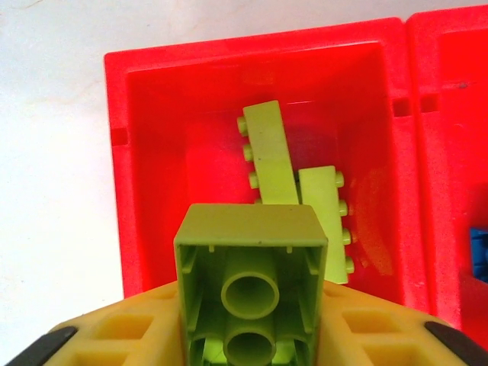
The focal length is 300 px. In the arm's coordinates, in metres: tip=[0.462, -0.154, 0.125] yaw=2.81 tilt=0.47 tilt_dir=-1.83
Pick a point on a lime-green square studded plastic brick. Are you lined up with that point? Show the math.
Lime-green square studded plastic brick: pixel (252, 252)
Going straight down, the gripper lands at: (249, 294)
Offset right in the picture ≈ 0.002 m
Offset up in the picture ≈ 0.018 m
Picture right, in the arm's axes = (cos(yaw), sin(yaw)) = (cos(2.81), sin(2.81)) = (-0.946, 0.326)
Picture up, in the arm's axes = (-sin(yaw), cos(yaw)) = (-0.326, -0.946)
Move = offset right * picture right + offset up * picture up = 0.002 * (-0.946, 0.326) + 0.018 * (-0.326, -0.946) = (-0.008, -0.016) m
Goal = tip + move = (0.462, -0.154) + (-0.008, -0.016) = (0.454, -0.170) m
Length of the move = sqrt((-0.008)^2 + (-0.016)^2) = 0.018 m
Lined up (within 0.02 m)? 0.018 < 0.02, so yes
